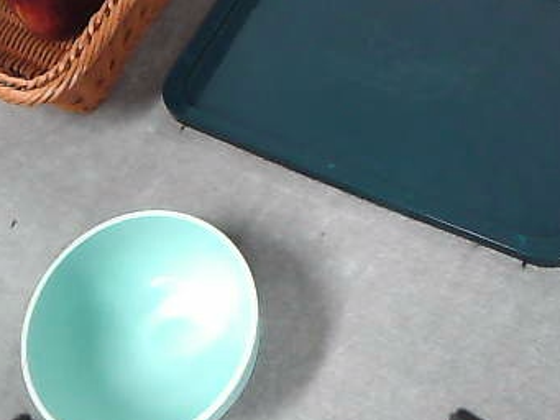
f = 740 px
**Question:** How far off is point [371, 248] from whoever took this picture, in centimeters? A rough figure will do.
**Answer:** Estimated at 40 cm.

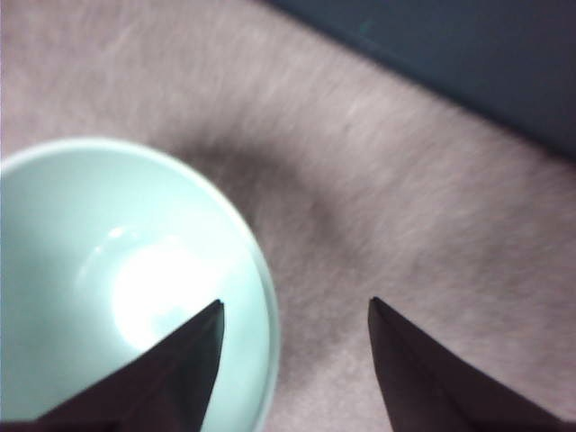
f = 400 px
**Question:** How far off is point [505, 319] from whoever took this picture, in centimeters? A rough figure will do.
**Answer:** Estimated at 16 cm.

